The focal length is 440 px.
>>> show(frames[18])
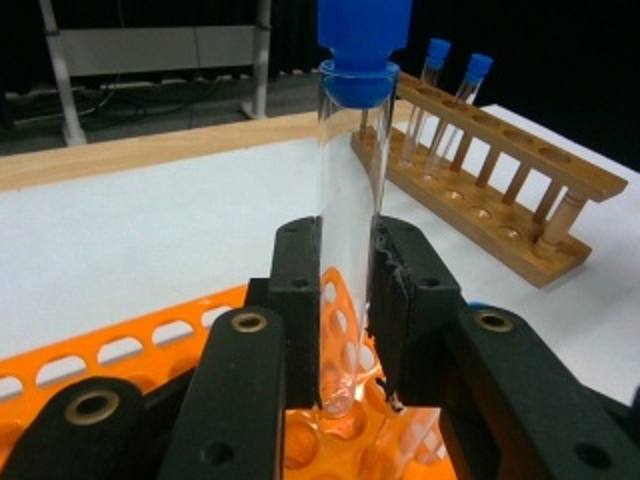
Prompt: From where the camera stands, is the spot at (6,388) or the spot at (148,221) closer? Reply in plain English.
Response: The spot at (6,388) is in front.

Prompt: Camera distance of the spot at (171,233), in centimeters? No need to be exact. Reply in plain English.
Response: 32 centimetres.

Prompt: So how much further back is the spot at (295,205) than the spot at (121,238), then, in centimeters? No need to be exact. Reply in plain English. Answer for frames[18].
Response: Close to 6 centimetres.

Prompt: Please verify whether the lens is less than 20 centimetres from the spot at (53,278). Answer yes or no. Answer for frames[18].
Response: No.

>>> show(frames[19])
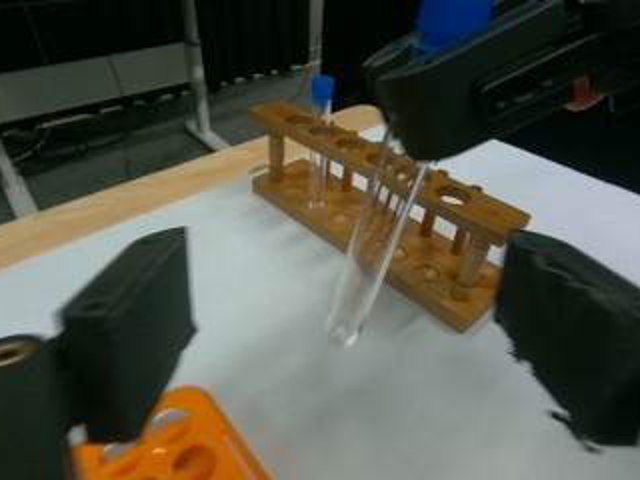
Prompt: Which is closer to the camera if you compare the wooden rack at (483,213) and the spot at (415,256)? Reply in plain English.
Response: The wooden rack at (483,213) is nearer the lens.

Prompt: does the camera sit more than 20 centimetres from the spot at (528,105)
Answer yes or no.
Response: No.

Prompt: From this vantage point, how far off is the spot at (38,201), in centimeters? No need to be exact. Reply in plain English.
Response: Somewhere near 148 centimetres.

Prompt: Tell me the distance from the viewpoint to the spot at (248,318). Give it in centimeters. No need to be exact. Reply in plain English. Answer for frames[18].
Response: About 7 centimetres from the camera.

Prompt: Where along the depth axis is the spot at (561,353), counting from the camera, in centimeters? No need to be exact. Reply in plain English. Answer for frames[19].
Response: Approximately 8 centimetres.

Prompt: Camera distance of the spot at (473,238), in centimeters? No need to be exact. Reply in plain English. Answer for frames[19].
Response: The spot at (473,238) sits about 28 centimetres away.

